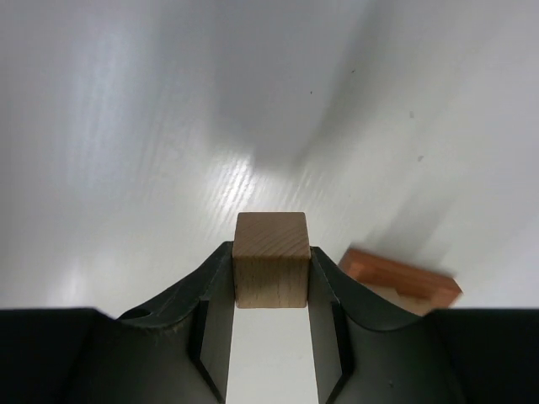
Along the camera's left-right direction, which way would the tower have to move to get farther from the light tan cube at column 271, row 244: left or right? right
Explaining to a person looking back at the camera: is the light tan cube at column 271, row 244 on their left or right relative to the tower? right
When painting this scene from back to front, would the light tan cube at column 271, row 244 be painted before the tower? no
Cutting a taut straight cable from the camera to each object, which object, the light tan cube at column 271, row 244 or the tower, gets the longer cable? the tower
